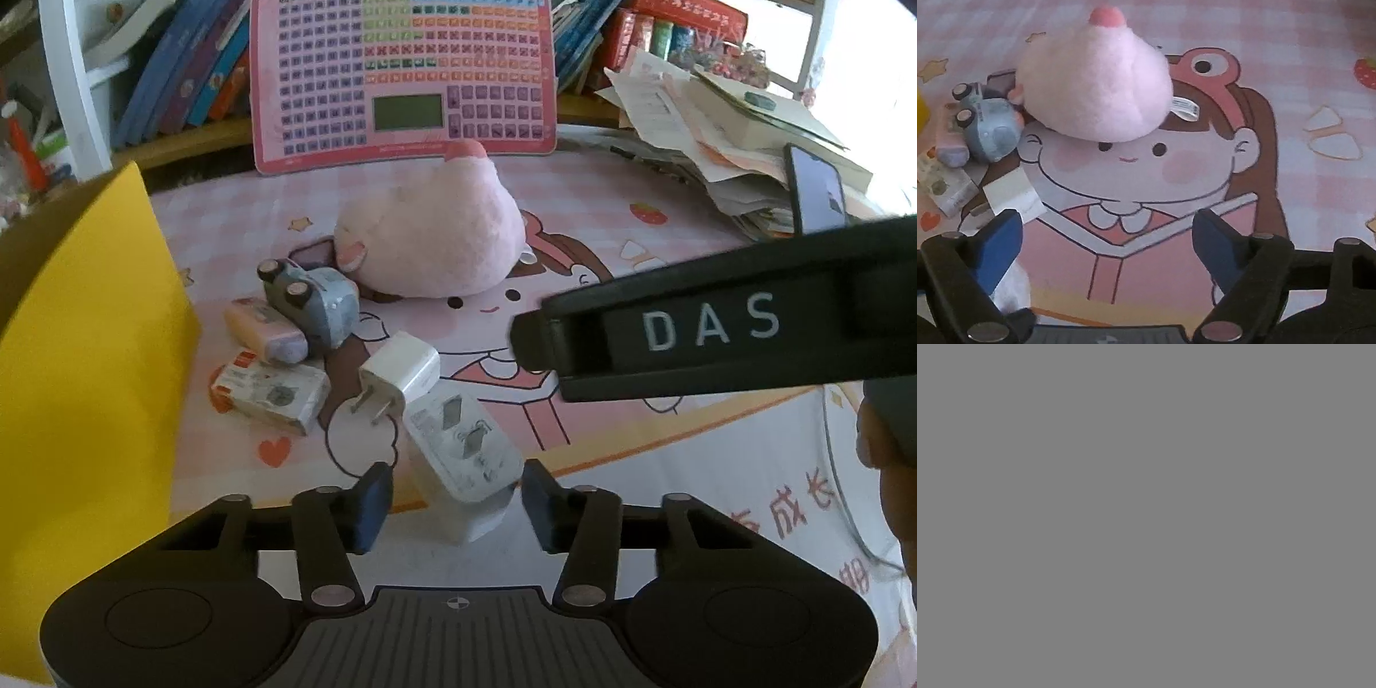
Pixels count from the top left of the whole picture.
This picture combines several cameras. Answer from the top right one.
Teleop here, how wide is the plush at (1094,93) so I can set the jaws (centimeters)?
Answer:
9.4
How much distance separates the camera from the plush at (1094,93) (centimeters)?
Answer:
22.3
